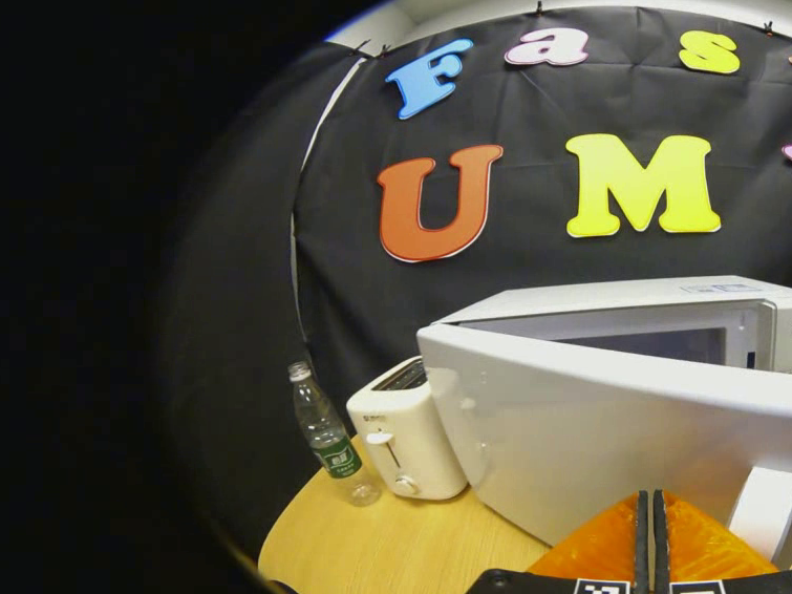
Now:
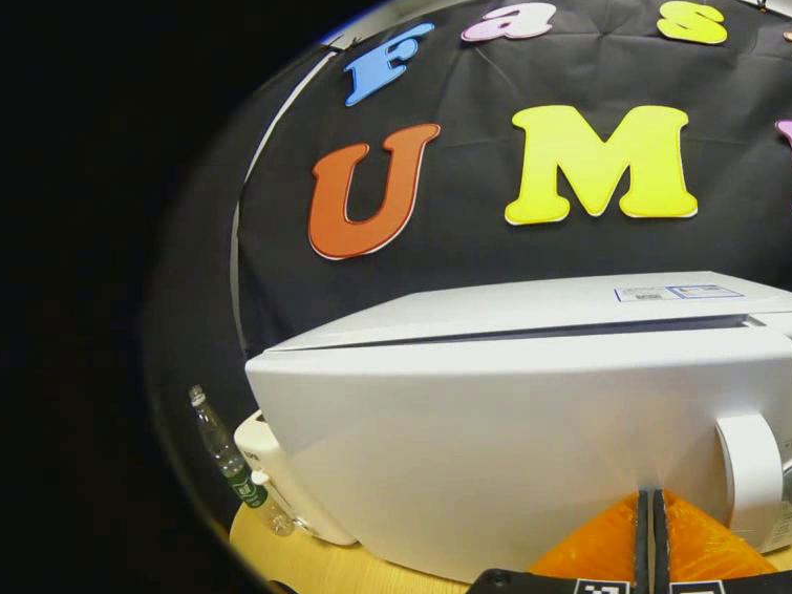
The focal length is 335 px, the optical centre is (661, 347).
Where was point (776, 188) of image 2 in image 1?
[784, 205]
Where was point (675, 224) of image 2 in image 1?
[703, 236]
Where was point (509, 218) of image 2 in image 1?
[570, 232]
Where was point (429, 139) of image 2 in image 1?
[494, 159]
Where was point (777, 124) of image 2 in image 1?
[784, 149]
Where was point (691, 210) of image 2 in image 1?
[716, 226]
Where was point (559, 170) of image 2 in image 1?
[609, 192]
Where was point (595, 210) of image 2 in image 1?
[640, 226]
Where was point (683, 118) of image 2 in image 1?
[706, 146]
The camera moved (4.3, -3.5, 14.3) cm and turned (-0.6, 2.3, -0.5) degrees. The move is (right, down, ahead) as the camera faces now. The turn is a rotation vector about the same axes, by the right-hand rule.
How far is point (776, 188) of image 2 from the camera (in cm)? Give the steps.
In image 1: (784, 205)
Lens distortion: too large to triangulate
Depth ≈ 56.4 cm
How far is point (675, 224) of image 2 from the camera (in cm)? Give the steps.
In image 1: (703, 236)
Lens distortion: too large to triangulate
Depth ≈ 56.0 cm
